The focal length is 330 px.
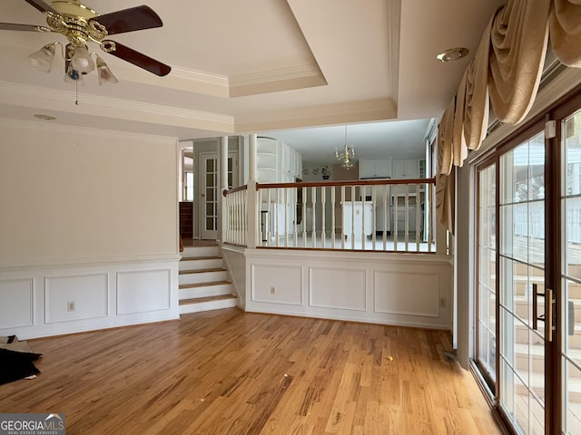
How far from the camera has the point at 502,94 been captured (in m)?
1.34

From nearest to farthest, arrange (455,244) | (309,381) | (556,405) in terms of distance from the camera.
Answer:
(556,405) → (309,381) → (455,244)

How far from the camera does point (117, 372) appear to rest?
291 cm

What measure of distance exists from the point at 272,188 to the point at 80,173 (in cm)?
241

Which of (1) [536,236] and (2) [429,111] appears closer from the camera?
(1) [536,236]

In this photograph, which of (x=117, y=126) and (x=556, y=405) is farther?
(x=117, y=126)

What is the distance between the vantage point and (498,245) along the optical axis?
90.2 inches

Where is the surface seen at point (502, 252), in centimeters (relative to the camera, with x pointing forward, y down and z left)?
(225, 24, -146)

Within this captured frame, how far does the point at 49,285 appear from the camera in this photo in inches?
149

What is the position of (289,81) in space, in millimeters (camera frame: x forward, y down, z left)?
(3199, -1341, 13)

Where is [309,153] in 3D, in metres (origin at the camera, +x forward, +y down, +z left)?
(9.57, -1.88, -0.55)

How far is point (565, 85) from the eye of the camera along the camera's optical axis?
4.42ft

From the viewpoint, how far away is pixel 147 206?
14.3 feet

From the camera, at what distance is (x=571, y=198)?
142 cm

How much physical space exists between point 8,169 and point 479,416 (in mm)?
5003

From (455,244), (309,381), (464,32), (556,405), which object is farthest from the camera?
(455,244)

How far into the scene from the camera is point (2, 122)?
11.6 feet

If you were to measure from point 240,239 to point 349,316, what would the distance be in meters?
2.00

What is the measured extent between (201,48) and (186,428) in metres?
2.89

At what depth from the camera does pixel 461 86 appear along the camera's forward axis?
2.24 m

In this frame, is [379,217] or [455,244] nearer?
[455,244]

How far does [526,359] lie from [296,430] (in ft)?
4.81

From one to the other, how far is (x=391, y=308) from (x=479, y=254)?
156 cm
